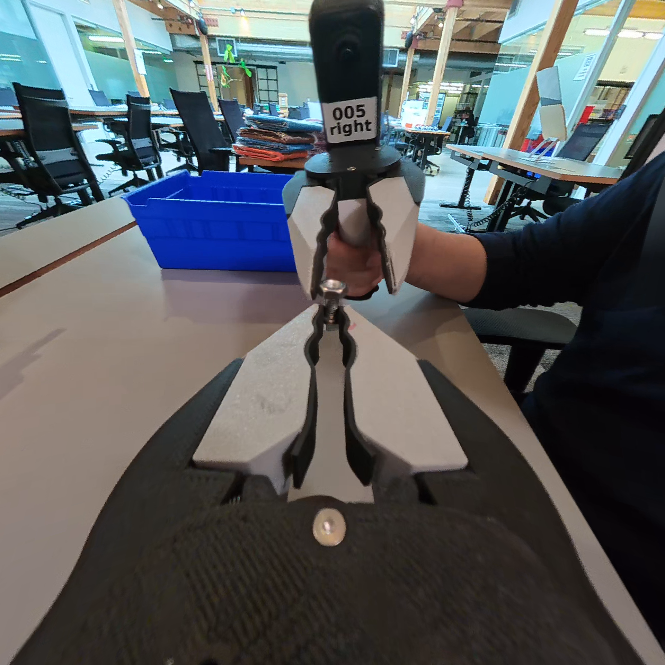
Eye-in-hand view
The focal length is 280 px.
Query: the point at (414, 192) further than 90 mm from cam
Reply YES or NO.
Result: YES.
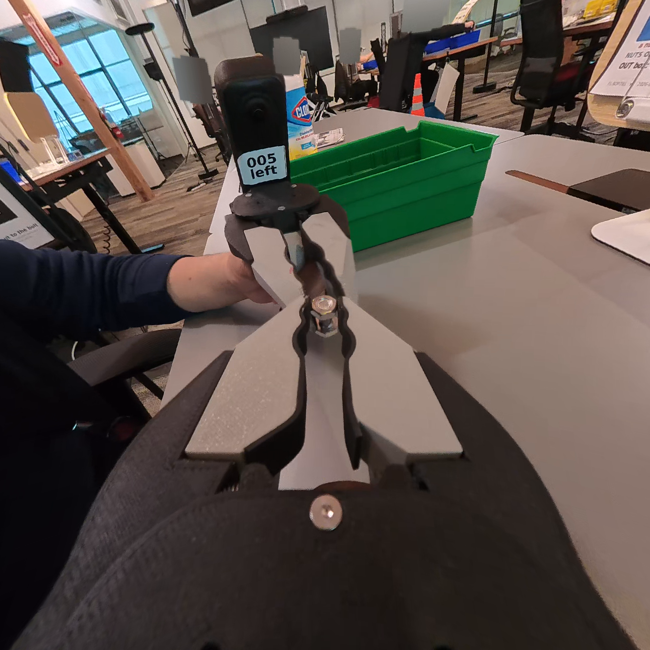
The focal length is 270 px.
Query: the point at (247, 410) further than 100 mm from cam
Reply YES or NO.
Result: NO.
